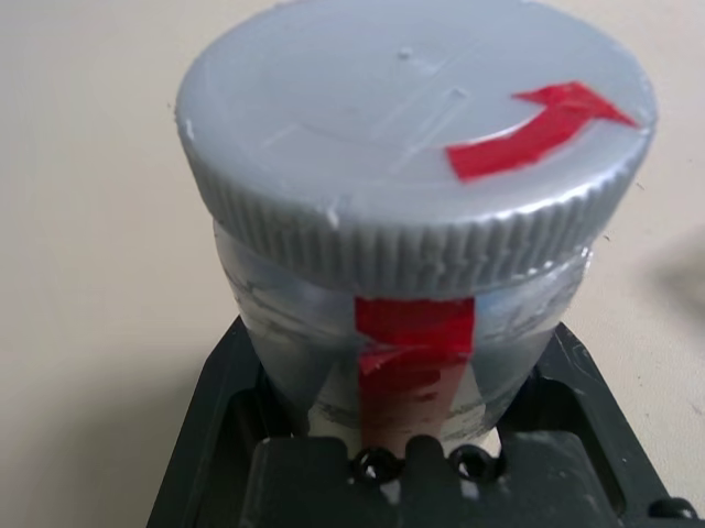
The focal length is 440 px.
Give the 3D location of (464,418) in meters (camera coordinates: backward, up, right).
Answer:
(-0.078, -0.027, 0.020)

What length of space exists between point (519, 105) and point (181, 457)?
0.238ft

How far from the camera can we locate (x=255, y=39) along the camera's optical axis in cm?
6.3

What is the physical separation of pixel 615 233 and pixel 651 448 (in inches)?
3.83

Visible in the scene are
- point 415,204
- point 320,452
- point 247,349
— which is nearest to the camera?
point 415,204

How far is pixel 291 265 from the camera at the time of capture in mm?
51

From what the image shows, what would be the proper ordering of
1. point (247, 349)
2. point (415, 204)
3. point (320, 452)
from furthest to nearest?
point (247, 349)
point (320, 452)
point (415, 204)

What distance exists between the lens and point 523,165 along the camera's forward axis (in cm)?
4.7

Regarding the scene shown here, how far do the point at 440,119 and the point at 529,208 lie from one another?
16 mm

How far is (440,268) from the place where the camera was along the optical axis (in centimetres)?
4.7

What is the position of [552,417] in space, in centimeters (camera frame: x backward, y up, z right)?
(-8.3, -2.9, 3.8)

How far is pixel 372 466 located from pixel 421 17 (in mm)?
67

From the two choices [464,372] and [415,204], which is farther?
[464,372]

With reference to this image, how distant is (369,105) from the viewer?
0.053 metres

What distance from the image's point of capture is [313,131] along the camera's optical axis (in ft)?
0.164

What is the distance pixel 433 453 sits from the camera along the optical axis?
0.199ft

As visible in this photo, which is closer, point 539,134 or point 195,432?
point 539,134

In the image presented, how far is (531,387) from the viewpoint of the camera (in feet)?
0.276

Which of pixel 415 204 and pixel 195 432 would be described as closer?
pixel 415 204

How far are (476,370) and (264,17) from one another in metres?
0.063

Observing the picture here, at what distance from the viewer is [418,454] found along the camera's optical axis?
0.199ft

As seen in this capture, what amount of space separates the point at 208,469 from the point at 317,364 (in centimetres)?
2.5

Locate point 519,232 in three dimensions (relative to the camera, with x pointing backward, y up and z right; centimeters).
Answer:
(-4.6, 0.4, 1.7)
